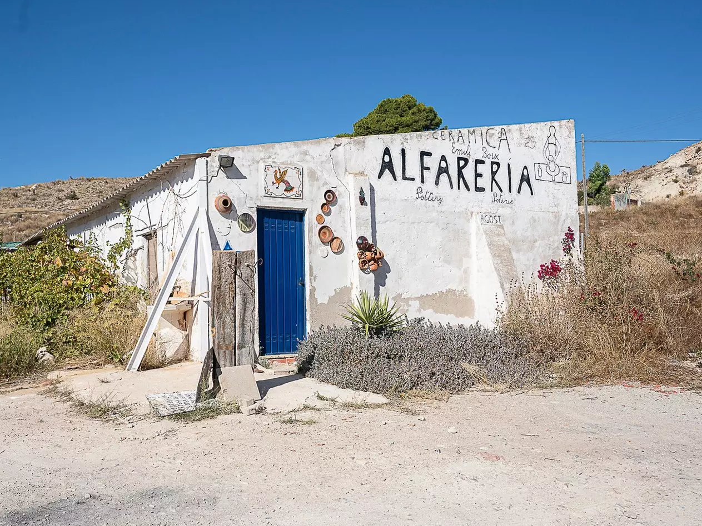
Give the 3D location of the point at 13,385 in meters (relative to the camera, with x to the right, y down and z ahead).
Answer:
(-4.20, 1.53, 6.85)

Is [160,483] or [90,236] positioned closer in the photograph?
[160,483]

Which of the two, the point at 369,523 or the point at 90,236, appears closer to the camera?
the point at 369,523

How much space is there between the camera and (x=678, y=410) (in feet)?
18.4

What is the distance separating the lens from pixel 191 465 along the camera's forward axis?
4011 millimetres

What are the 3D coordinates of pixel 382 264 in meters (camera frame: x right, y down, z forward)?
(0.49, 0.03, 9.15)

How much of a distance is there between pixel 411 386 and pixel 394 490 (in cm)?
283

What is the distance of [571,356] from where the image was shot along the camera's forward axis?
24.7ft

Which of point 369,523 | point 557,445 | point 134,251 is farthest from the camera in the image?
point 134,251

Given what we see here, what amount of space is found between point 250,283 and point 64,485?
2912mm

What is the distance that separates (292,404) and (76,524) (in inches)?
112

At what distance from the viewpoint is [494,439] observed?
4.64 m

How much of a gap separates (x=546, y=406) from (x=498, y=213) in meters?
5.58

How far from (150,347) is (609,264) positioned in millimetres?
6500

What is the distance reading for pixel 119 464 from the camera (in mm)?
4028

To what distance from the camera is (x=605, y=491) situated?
3552mm

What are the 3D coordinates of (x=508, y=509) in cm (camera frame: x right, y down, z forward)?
(89, 140, 330)

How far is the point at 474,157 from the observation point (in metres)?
10.6

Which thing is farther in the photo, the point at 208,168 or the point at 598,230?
the point at 598,230

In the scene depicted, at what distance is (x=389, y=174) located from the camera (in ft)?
31.0

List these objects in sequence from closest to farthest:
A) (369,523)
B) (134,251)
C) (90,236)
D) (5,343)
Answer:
(369,523) < (5,343) < (134,251) < (90,236)

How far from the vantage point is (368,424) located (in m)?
5.10

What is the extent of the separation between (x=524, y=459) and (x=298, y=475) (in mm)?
1635
